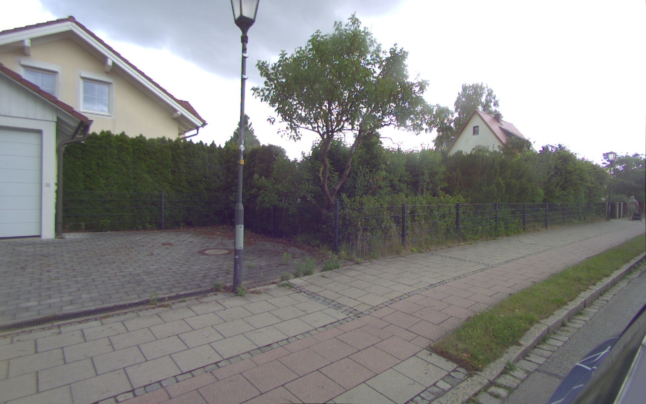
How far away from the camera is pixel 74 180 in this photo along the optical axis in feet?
28.6

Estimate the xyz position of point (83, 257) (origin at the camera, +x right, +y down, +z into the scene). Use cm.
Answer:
(-426, 103, 604)

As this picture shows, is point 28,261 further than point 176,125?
No

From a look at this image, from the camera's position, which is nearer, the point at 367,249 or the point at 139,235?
the point at 367,249

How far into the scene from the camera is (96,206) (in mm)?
9007

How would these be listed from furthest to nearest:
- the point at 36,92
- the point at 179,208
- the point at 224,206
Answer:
the point at 224,206 > the point at 179,208 > the point at 36,92

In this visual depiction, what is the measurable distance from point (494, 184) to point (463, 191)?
187 cm

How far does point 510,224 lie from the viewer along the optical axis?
37.3 feet

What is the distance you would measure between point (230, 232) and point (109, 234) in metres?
3.01

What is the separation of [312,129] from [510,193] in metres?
9.20

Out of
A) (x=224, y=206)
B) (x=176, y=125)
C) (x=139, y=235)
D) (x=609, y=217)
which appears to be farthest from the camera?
(x=609, y=217)

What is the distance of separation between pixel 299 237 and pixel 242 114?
4.37m

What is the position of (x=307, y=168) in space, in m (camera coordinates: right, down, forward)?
(-0.32, -0.80, 9.45)

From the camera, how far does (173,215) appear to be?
33.7 ft

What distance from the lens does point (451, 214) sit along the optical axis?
9.61 metres

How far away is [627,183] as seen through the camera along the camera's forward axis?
85.4ft

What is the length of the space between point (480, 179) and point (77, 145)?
12.2 metres

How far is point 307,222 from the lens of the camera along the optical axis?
9897mm

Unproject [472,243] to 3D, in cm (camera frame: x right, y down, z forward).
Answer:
(416, 119, 905)

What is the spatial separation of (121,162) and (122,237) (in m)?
2.64

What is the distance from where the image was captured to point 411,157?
10.6 meters

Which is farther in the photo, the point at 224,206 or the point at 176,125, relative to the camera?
the point at 176,125

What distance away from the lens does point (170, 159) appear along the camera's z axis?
10366mm
